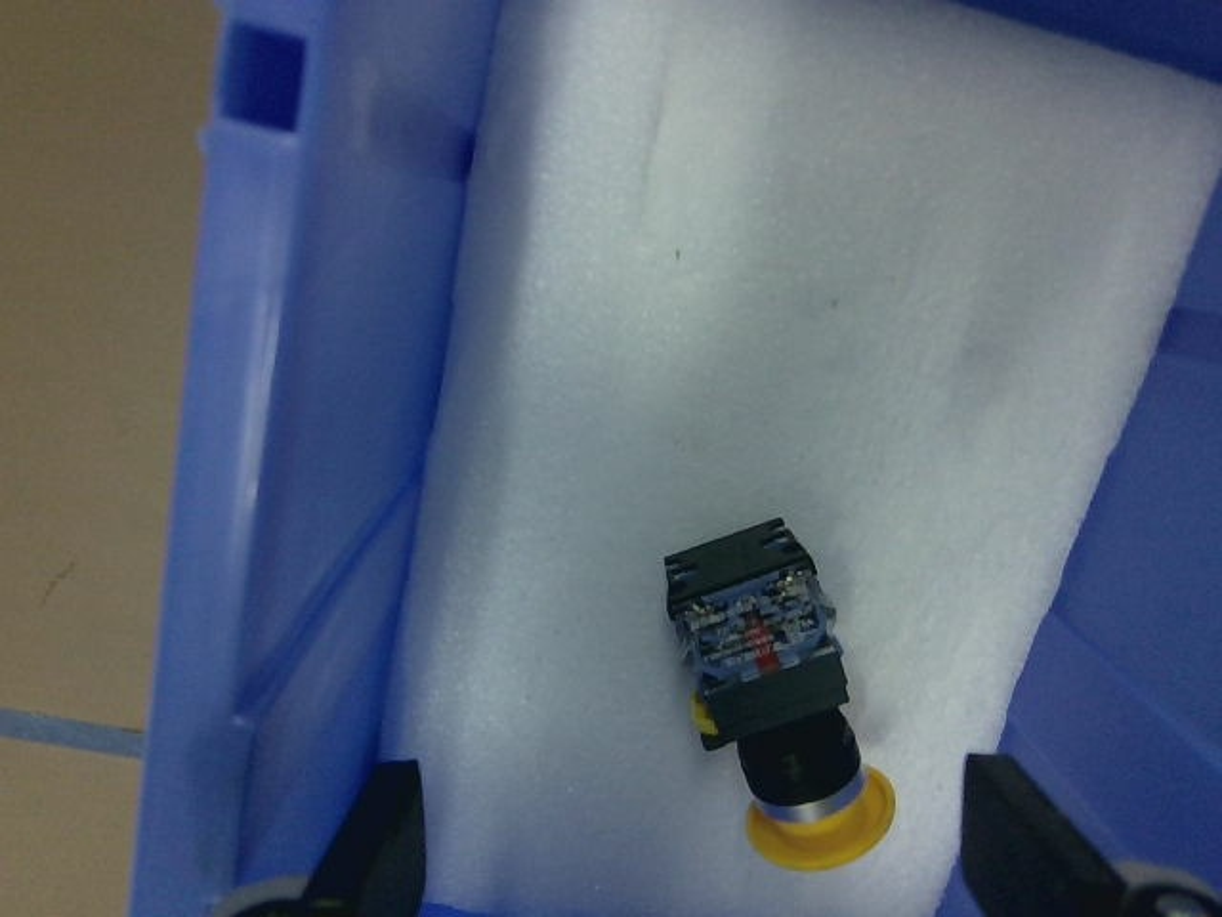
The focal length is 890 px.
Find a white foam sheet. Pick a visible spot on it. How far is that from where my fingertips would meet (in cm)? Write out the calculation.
Where the fingertips would meet: at (685, 779), depth ≈ 16.0 cm
White foam sheet: at (829, 266), depth ≈ 21.2 cm
Ahead = object depth - fingertip depth = 21.2 - 16.0 = 5.2 cm
Right of the fingertips ≈ 3.9 cm
Down from the fingertips ≈ -10.4 cm
Distance = √(ahead² + right² + down²) = √(5.2² + 3.9² + (-10.4)²) = 12.3 cm
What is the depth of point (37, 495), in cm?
25.1
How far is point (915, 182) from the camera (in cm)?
20.8
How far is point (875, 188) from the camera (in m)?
0.208
